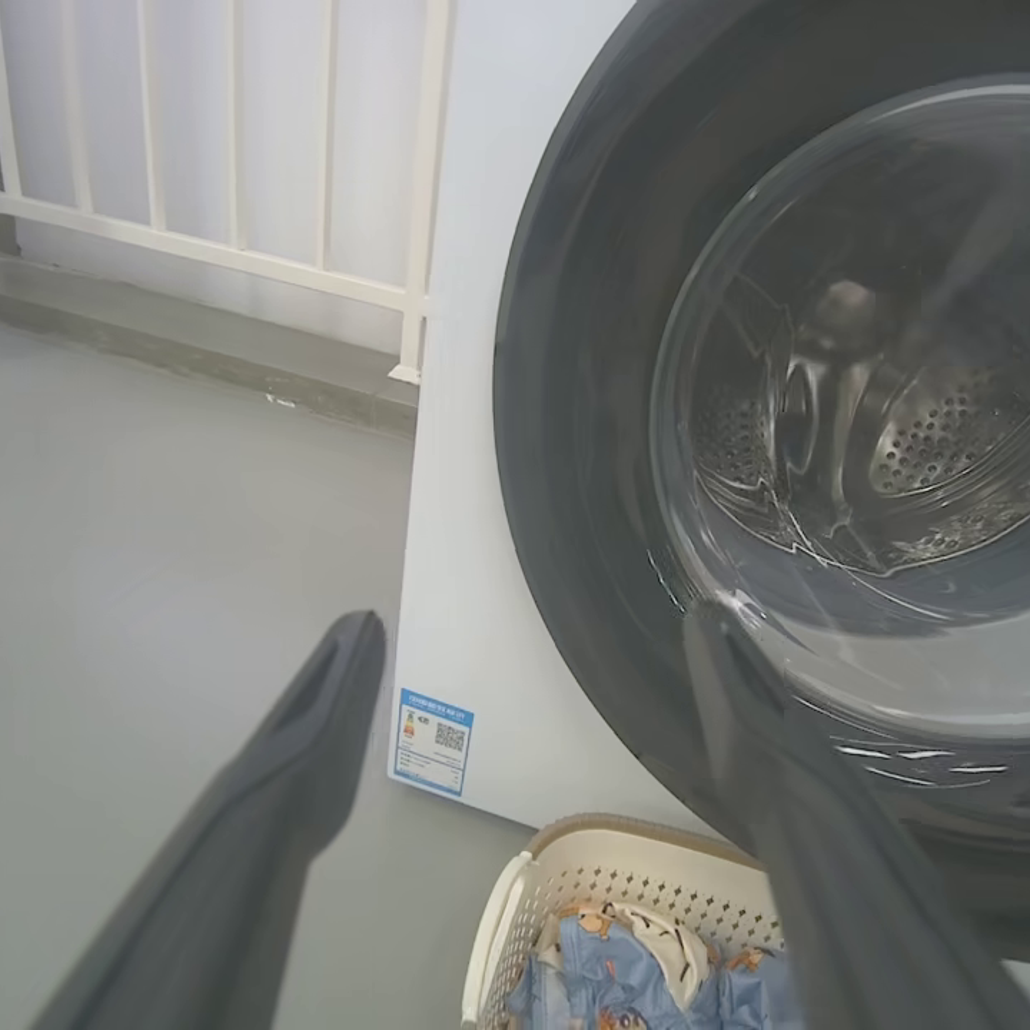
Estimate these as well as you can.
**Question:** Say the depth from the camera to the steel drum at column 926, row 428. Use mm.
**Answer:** Maybe 444 millimetres.

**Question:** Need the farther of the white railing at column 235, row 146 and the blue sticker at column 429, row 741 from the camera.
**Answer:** The white railing, it's more distant.

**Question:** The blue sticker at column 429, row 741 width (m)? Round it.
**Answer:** Just about 0.07 metres.

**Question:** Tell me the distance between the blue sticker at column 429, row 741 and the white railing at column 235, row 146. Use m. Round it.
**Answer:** About 1.23 metres apart.

